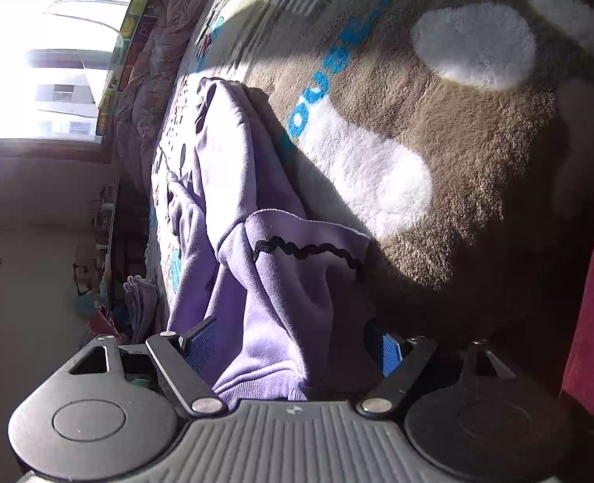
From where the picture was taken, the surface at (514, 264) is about 9.9cm away.
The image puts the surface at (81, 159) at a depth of 159.5cm.
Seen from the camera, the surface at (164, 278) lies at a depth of 67.1cm.
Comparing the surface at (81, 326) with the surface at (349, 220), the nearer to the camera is the surface at (349, 220).
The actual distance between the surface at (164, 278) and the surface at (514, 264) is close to 71.7cm.
